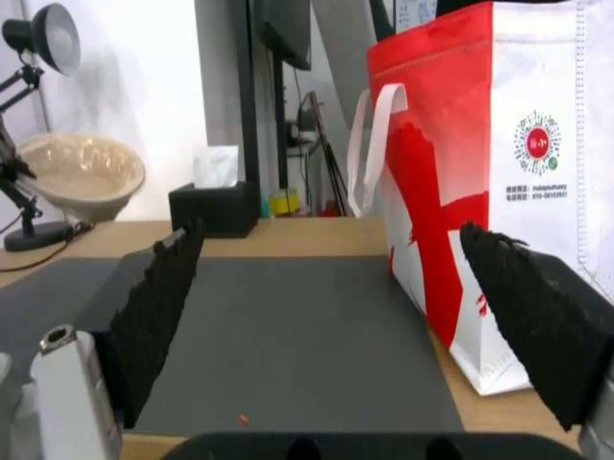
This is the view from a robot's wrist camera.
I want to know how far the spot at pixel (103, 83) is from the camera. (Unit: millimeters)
About 928 millimeters.
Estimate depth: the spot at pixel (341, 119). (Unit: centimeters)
Somewhere near 289.8 centimeters.
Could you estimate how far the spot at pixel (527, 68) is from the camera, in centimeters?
Depth: 28.9 centimeters.
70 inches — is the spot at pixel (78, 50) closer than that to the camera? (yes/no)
yes
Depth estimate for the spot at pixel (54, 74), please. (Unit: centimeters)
It's 94.0 centimeters away.
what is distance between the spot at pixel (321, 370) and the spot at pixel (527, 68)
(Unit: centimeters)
I'd say 31.7 centimeters.
